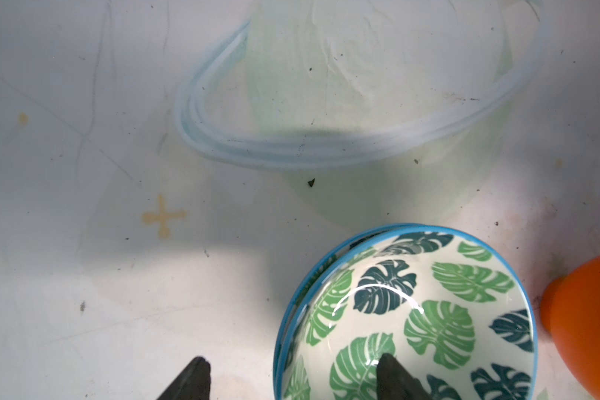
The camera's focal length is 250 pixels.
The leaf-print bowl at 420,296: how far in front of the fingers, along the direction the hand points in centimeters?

Around 4.9 centimeters to go.

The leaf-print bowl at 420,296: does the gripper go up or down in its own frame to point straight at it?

Go down.

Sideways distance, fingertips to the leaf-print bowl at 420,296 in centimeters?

That's 7.5 centimeters to the right.

